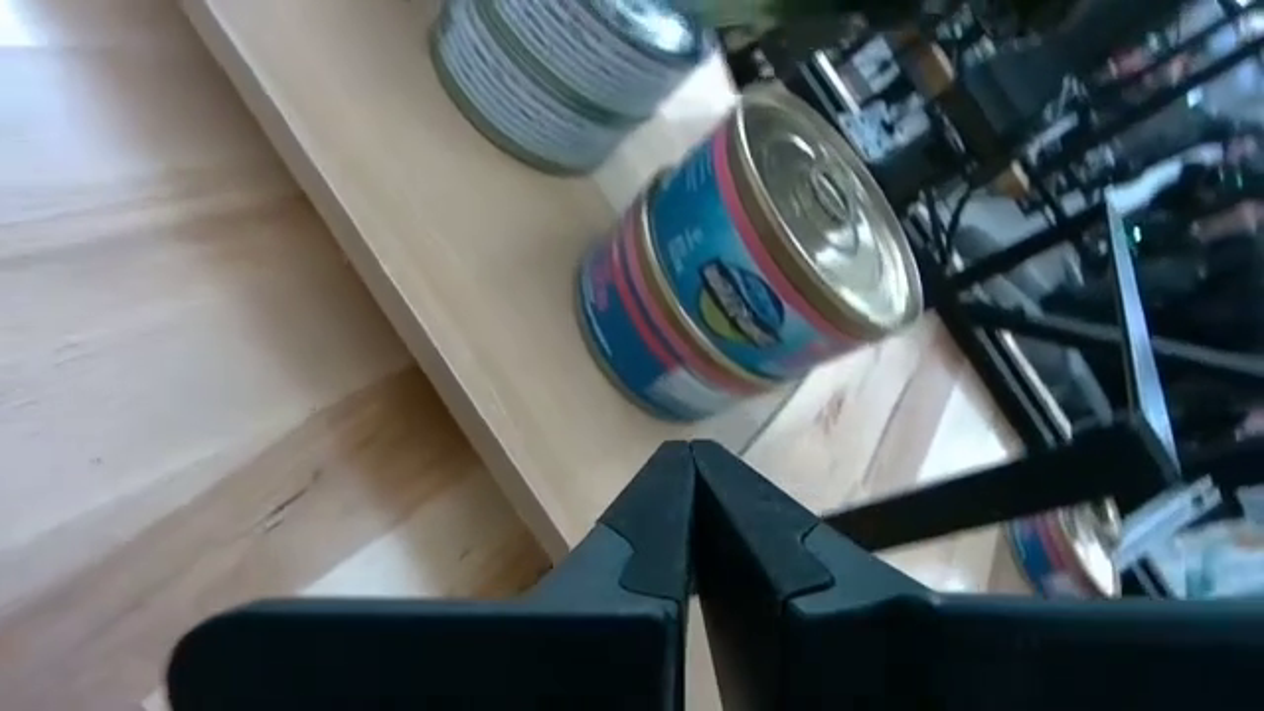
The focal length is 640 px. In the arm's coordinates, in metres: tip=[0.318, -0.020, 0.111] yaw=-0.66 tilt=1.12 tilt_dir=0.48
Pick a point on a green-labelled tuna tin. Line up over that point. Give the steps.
Green-labelled tuna tin: at (621, 48)
Spot straight below the gripper: (402, 607)
Error right in the image ≈ -0.004 m
Error up in the image ≈ 0.152 m
Image right, in the arm's axes = (cos(yaw), sin(yaw)) = (cos(-0.66), sin(-0.66)) = (0.790, -0.613)
Image up, in the arm's axes = (-sin(yaw), cos(yaw)) = (0.613, 0.790)
Move = error right · image right + error up · image up = -0.004 · (0.790, -0.613) + 0.152 · (0.613, 0.790) = (0.090, 0.123) m
Target = tip + move = (0.318, -0.020) + (0.090, 0.123) = (0.408, 0.103) m
Distance to move = √(0.090² + 0.123²) = 0.152 m
Lined up to begin with (within 0.02 m)? 0.152 ≥ 0.02, so no
